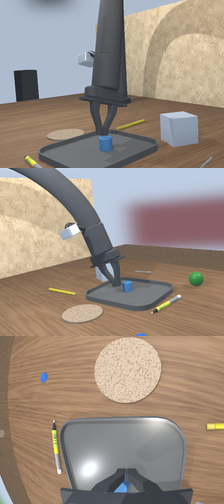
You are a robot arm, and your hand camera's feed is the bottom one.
Q: Which lies at the greater depth: the coaster at (127, 370) or the spot at (53, 347)?
A: The spot at (53, 347)
Q: What's the distance from my viewpoint to the tray at (123, 449) (cm)?
A: About 18.8 centimeters
Q: Is the coin at (43, 377) set back farther from the camera than the spot at (147, 414)?
A: Yes
Q: Measured from the camera, is the pen at (56, 448) farther than the spot at (5, 368)?
A: No
Q: The spot at (31, 441) and the spot at (81, 344): which of them is farther from the lens?
A: The spot at (31, 441)
Q: Checking: how far is the spot at (135, 415) from my camera right now (cm)?
A: About 17.6 centimeters
Q: Depth to the spot at (158, 425), please. Use cm.
A: About 16.3 centimeters
